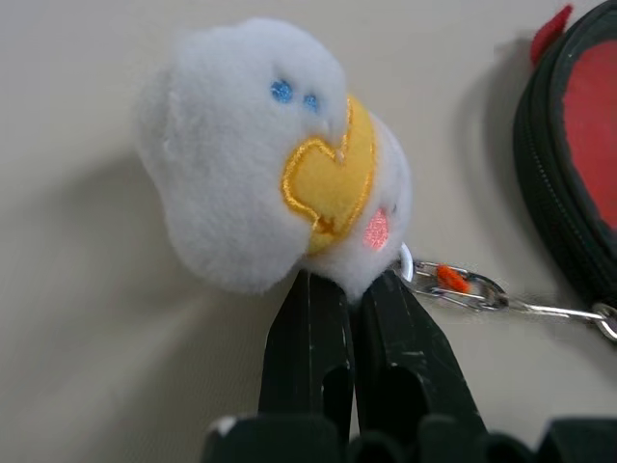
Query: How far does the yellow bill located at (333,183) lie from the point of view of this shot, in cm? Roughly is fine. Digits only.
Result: 7
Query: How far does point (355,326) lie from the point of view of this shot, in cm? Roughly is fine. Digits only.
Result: 8
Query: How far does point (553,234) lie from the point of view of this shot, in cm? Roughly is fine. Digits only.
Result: 11
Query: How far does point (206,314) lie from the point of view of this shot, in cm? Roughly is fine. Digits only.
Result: 9
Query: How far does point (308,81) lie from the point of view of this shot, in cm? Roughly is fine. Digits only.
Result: 7
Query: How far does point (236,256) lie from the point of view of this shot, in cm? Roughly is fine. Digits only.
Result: 6
